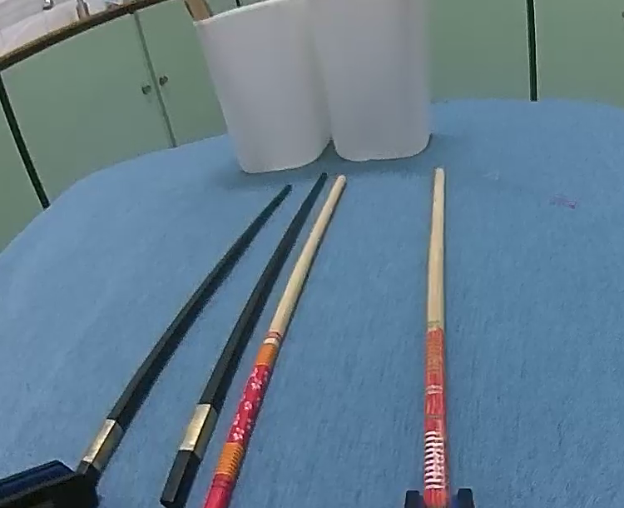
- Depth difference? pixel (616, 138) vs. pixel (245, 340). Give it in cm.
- About 10.8 centimetres
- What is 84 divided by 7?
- 12
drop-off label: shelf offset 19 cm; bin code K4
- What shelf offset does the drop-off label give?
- 19 cm
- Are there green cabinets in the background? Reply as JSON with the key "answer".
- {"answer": "yes"}
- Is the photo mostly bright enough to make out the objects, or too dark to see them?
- Bright enough
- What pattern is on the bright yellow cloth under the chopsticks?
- The cloth is blue, and looks plain
